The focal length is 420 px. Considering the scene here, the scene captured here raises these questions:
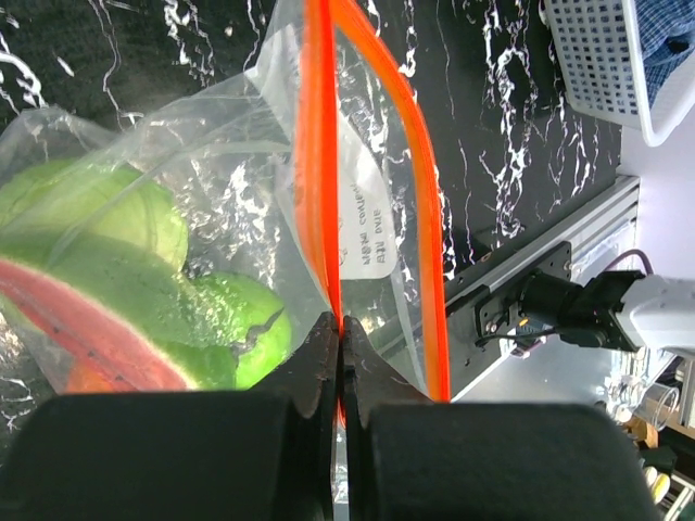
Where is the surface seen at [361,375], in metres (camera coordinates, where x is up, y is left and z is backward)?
(-0.024, -0.003, -0.092)

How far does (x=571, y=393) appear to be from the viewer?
2.476 ft

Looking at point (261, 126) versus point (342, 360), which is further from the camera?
point (261, 126)

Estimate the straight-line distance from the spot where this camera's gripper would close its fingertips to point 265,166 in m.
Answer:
0.19

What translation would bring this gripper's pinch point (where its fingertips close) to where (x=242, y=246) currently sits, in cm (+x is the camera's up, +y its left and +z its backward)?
(3.2, 7.6, -16.0)

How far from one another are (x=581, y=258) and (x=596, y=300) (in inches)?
8.04

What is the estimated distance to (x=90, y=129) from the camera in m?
0.25

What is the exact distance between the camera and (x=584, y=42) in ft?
1.41

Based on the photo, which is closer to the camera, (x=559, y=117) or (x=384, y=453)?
(x=384, y=453)

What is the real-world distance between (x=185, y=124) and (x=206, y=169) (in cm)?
3.2

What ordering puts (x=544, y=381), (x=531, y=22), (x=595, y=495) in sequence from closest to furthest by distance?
1. (x=595, y=495)
2. (x=531, y=22)
3. (x=544, y=381)

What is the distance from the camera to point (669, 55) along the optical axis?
42.7 cm

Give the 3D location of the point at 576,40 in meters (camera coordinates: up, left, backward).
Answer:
(0.234, -0.238, -0.438)

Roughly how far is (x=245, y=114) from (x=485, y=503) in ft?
1.01

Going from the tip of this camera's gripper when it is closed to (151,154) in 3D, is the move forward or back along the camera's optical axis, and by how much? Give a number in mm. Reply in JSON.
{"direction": "forward", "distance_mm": 122}

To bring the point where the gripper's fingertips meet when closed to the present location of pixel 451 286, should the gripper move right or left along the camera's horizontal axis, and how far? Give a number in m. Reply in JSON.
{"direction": "right", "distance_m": 0.120}

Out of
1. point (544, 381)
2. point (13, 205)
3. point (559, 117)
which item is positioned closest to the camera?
point (13, 205)

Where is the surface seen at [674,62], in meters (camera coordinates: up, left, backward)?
(0.229, -0.369, -0.475)

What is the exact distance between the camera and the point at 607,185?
64.1 cm

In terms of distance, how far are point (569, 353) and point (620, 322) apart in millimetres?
299

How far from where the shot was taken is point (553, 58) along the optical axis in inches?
19.05

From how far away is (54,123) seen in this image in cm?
24.2

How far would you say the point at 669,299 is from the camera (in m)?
0.41

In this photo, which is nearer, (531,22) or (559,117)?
(531,22)

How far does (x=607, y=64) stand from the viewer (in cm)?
42.7

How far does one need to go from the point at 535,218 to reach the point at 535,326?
146mm

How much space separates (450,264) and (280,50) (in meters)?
0.28
